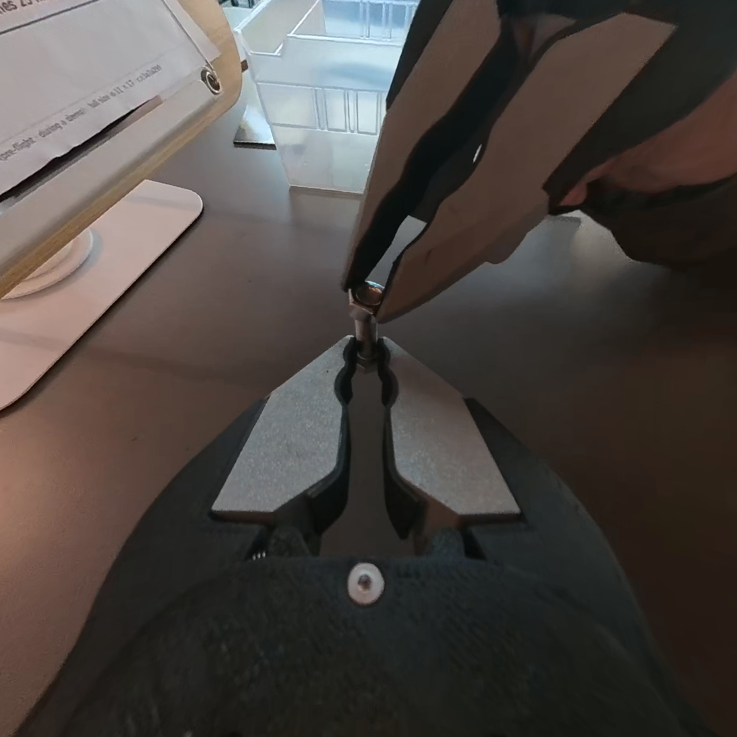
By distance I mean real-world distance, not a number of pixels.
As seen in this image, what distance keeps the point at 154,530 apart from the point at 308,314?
0.169 metres

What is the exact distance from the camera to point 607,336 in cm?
20.8

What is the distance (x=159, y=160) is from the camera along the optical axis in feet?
0.560

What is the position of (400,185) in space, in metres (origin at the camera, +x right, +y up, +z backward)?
(0.011, 0.064, -0.109)

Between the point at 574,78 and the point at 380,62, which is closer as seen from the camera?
the point at 574,78

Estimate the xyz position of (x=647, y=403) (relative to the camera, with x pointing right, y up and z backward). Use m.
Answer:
(0.167, -0.021, -0.185)

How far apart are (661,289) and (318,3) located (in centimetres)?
40.6

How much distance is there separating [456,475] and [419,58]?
5.19 inches

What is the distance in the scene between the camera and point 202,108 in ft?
0.581

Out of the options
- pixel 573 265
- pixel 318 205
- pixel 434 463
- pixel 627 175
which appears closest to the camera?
pixel 434 463

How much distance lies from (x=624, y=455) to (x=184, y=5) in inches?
14.54

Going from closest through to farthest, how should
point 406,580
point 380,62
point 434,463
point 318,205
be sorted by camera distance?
point 406,580, point 434,463, point 380,62, point 318,205

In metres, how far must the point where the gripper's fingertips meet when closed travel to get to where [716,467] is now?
0.200

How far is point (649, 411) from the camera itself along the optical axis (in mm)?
182

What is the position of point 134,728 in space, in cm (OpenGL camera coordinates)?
(-2.8, -4.3, -3.7)

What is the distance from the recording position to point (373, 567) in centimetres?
5.2

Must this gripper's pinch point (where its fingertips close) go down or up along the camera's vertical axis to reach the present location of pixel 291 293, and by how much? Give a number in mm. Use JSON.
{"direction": "up", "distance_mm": 40}

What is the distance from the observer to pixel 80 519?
0.151 m

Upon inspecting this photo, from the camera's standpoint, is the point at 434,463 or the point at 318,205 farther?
the point at 318,205

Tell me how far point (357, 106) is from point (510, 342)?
7.75 inches

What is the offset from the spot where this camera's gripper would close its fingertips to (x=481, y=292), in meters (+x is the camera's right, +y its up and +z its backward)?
(0.083, 0.041, -0.074)

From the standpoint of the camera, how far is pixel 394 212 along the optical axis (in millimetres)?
116

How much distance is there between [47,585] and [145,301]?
0.543 feet

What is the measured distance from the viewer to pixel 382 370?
4.75 inches

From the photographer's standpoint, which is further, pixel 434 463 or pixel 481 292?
pixel 481 292

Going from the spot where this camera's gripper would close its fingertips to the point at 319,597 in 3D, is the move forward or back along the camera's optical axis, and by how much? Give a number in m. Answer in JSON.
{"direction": "back", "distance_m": 0.104}

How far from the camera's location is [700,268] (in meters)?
0.241
